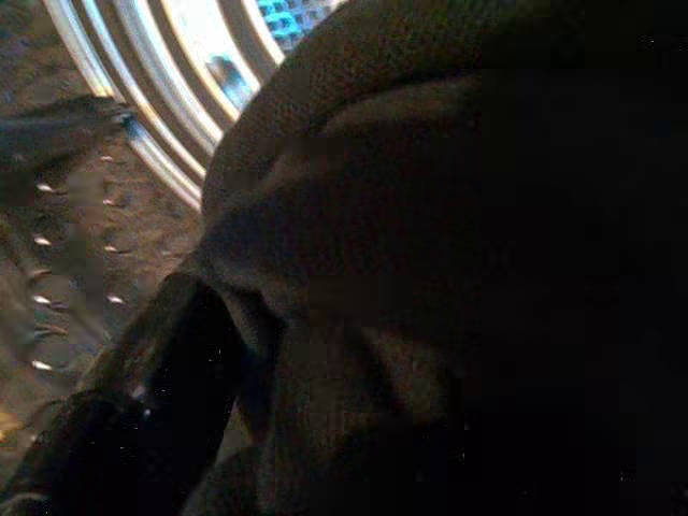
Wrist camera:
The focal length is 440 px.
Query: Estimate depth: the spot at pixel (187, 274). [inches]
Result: Depth: 3.0 inches.
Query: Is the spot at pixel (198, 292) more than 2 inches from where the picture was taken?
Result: yes
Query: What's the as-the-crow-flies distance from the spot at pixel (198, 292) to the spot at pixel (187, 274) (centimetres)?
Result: The distance is about 0.5 centimetres.
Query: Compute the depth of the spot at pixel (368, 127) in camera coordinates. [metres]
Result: It's 0.061 metres away.
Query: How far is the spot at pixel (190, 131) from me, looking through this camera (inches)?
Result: 14.1 inches, roughly.
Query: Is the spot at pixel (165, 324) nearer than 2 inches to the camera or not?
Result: no
